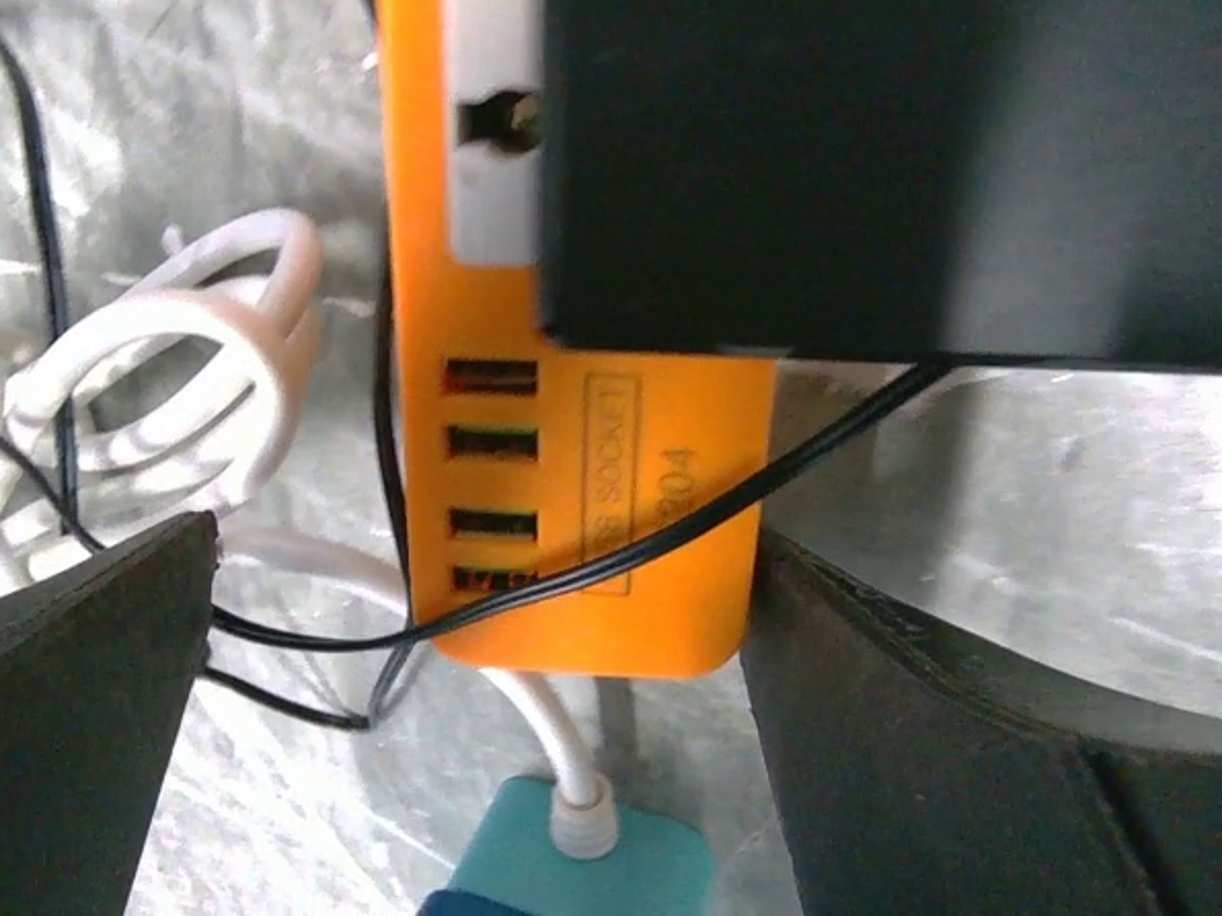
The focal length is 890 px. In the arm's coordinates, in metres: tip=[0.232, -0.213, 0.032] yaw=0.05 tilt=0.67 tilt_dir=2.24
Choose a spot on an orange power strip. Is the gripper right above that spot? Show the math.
Orange power strip: at (569, 444)
Spot straight below the gripper: (468, 532)
Gap right in the picture ≈ 0.023 m
Gap up in the picture ≈ 0.025 m
Picture right, in the arm's axes = (cos(yaw), sin(yaw)) = (cos(0.05), sin(0.05)) = (0.999, 0.050)
Picture up, in the arm's axes = (-sin(yaw), cos(yaw)) = (-0.050, 0.999)
Move = gap right · picture right + gap up · picture up = 0.023 · (0.999, 0.050) + 0.025 · (-0.050, 0.999) = (0.022, 0.026) m
Goal = tip + move = (0.232, -0.213) + (0.022, 0.026) = (0.254, -0.187) m
Distance to move = √(0.022² + 0.026²) = 0.034 m
Lined up (within 0.02 m)? 0.034 ≥ 0.02, so no
